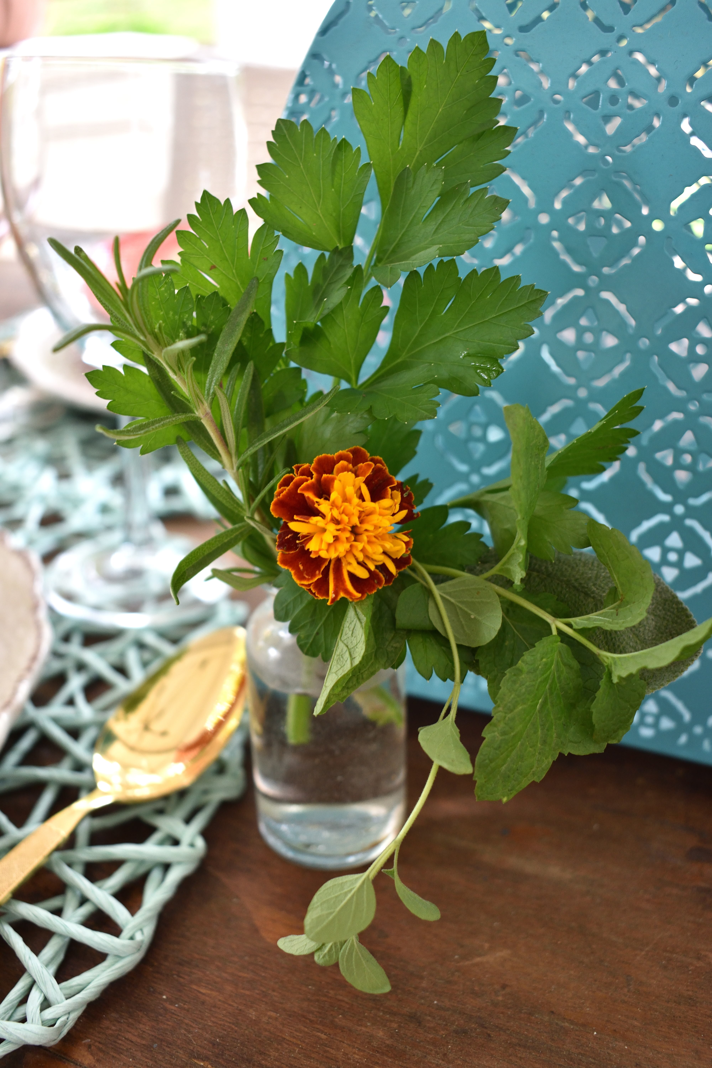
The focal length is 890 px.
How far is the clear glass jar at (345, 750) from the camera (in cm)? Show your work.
Edges: (272, 597), (285, 856)
Actual size: about 9.5 cm
Apparent size = sqrt((285 - 272)^2 + (856 - 597)^2) = 259 px
Distance from the camera = focal length * actual size / apparent size = 890 * 9.5 / 259 = 32.6 cm
